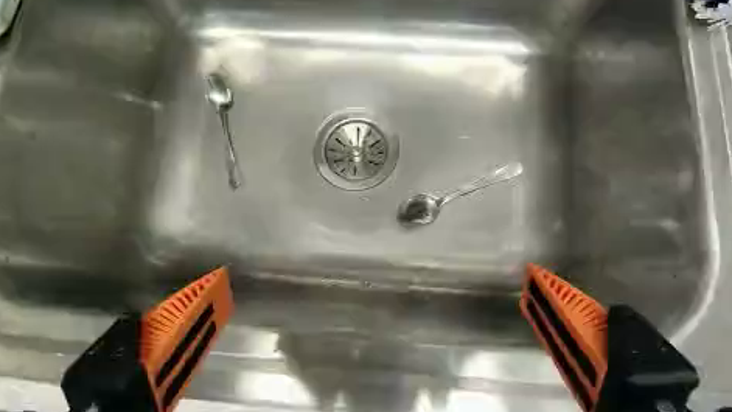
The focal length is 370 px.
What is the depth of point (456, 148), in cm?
47.7
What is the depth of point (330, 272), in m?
0.439
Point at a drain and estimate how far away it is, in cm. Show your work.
Position in the image: (353, 148)
Opposite edges: (318, 141), (395, 163)
Size in pixels = sqrt((395 - 318)^2 + (163 - 141)^2) = 80 px
Real size: about 10.6 cm
Depth = focal length * real size / size in pixels = 370 * 10.6 / 80 = 49.0 cm
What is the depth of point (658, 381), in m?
0.106
